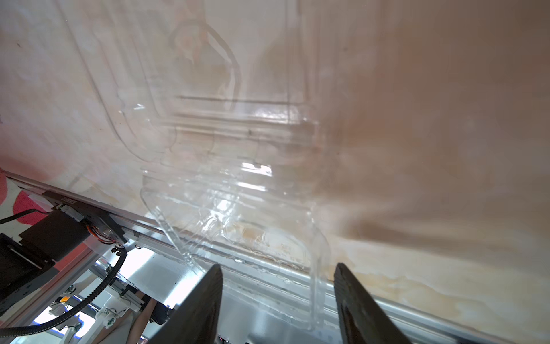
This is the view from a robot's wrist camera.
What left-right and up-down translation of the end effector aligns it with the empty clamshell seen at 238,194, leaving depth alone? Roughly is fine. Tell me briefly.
24 mm to the left and 19 mm up.

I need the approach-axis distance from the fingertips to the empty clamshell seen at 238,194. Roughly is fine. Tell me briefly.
40 mm from the fingertips.

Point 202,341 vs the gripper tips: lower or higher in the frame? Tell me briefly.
Point 202,341 is lower in the frame.

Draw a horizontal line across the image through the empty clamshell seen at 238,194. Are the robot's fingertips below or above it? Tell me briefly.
In the image, the robot's fingertips are below the empty clamshell seen at 238,194.

